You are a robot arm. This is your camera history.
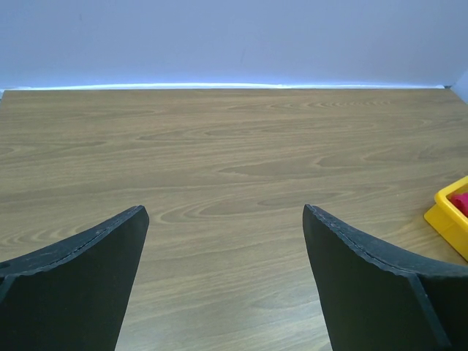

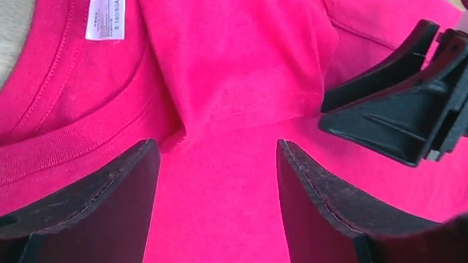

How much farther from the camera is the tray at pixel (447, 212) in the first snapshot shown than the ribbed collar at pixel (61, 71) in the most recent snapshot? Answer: 23.1 centimetres
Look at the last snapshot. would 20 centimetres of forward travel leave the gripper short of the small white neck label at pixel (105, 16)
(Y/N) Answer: N
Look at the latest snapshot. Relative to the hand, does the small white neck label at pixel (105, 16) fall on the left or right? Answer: left
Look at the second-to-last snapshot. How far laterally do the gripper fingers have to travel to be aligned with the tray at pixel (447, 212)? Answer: right by 33.7 centimetres
